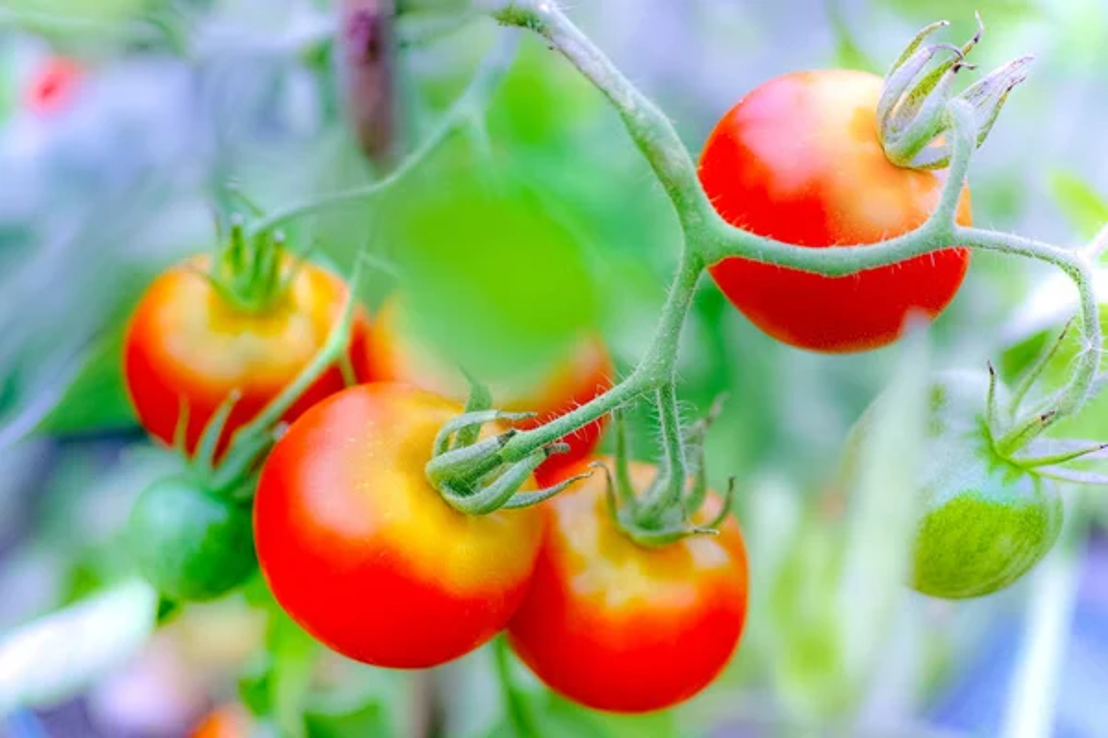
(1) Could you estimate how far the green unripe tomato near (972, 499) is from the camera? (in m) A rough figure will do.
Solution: 0.24 metres
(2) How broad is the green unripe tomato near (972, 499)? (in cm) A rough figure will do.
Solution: 3 centimetres
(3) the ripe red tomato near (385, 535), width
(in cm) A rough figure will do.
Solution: 4 centimetres
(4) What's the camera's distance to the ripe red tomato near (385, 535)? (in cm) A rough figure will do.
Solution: 23 centimetres
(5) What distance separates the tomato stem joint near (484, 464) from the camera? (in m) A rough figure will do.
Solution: 0.23 metres
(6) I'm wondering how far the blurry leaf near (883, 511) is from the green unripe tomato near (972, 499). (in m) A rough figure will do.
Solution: 0.05 metres
